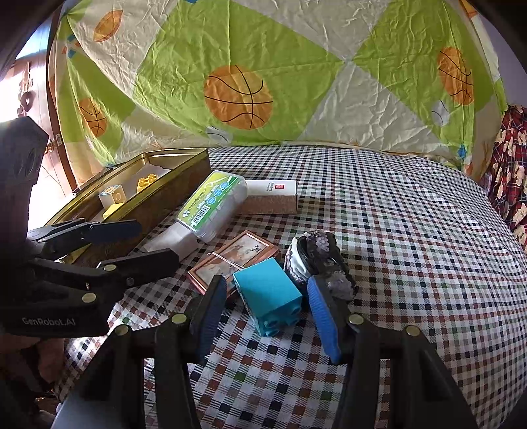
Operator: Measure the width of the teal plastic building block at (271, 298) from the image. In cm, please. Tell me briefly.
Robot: Just about 3.2 cm.
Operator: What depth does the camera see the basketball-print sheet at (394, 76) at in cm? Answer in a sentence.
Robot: I'd say 27.3 cm.
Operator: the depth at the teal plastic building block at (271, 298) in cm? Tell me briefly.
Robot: 11.5 cm.
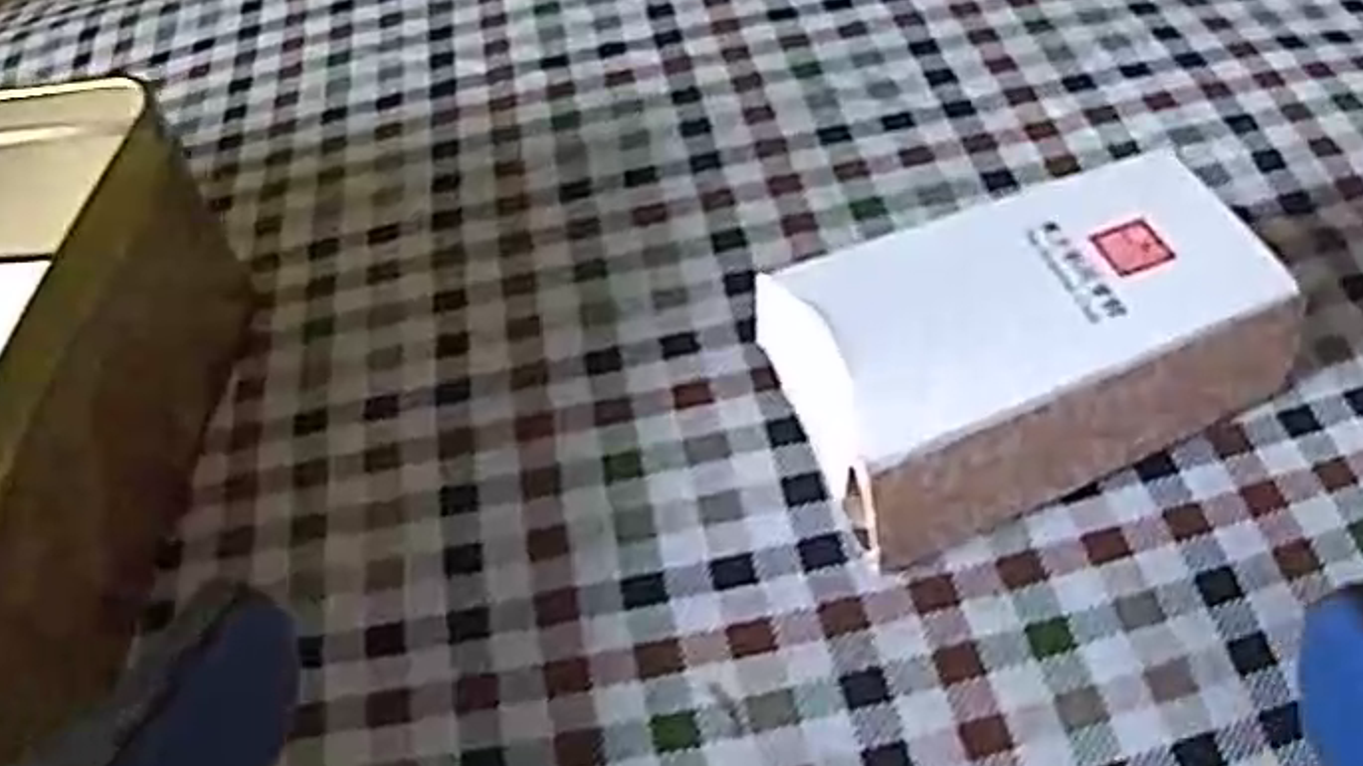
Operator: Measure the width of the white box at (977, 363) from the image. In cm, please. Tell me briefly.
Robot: Just about 4.7 cm.
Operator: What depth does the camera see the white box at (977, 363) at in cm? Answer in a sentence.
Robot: I'd say 17.2 cm.
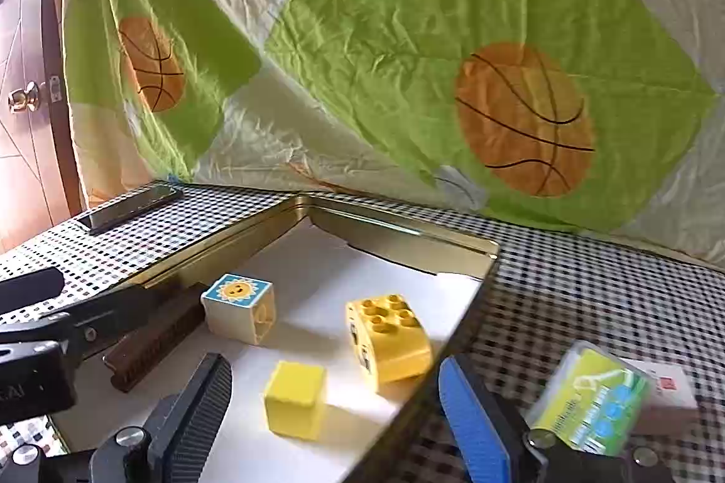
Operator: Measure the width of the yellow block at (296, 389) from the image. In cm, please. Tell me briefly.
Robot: Just about 2.9 cm.
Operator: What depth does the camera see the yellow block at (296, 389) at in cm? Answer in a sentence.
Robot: I'd say 17.6 cm.
